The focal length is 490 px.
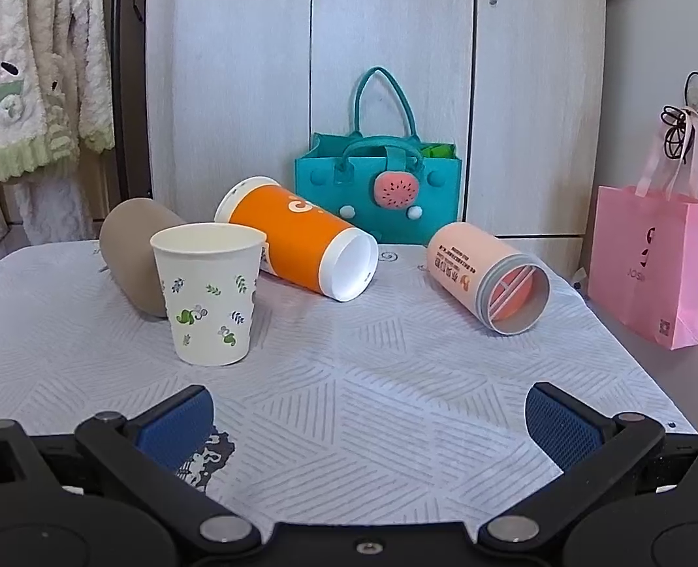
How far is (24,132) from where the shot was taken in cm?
64.3

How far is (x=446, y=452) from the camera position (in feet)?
0.79

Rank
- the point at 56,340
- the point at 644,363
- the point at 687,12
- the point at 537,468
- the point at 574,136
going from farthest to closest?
the point at 574,136
the point at 644,363
the point at 687,12
the point at 56,340
the point at 537,468

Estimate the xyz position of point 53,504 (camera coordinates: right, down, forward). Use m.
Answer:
(-0.043, 0.032, 0.055)

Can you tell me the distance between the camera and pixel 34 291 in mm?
393

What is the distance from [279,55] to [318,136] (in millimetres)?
201

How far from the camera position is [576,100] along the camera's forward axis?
1.02m

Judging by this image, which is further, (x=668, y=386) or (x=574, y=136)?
(x=574, y=136)

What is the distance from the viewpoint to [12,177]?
0.66 metres

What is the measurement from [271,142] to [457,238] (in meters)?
0.70

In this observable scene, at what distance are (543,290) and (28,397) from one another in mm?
373

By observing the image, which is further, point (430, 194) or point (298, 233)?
point (430, 194)

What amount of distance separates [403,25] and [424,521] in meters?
0.97

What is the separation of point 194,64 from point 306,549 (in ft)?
3.38

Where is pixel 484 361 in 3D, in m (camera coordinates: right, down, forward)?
(0.093, 0.054, 0.323)

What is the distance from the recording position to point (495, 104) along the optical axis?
100.7cm

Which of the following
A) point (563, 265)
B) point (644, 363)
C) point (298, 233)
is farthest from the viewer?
point (563, 265)

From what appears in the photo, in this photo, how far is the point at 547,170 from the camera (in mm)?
1087

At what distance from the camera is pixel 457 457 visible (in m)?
0.24

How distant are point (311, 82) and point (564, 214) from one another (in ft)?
2.29

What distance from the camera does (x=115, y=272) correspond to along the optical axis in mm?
366

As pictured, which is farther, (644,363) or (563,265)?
(563,265)

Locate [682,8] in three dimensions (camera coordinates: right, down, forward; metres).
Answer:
(0.663, -0.553, 0.688)
